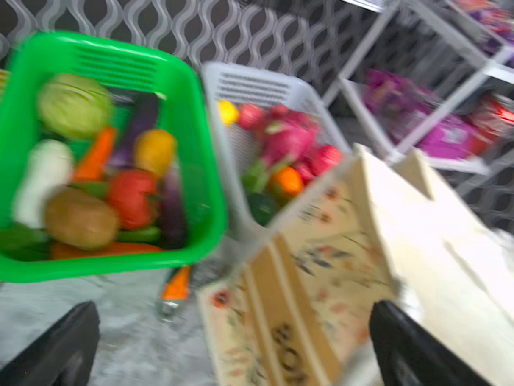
[request] Drag the cabbage at (75, 107) horizontally toward the nearest side edge of the frame. Which of its sides is at the back, left or right? Return JSON.
[reply] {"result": "right"}
[request] If a level laser beam moves downward across the image from its top, which of the tomato at (131, 191) or the cabbage at (75, 107) does it cross first? Return JSON.
[reply] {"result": "the cabbage"}
[request] Coming at the tomato at (131, 191) from the side opposite the gripper: is that from the left or right in the image? Return JSON.
[reply] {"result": "left"}
[request] Of the gripper's left or right sides in the wrist camera view, which one lacks the cabbage at (75, 107)? Return JSON.
[reply] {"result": "right"}
[request] Is a right pan the correct fix for the tomato at (131, 191) being off-centre? Return JSON.
[reply] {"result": "no"}
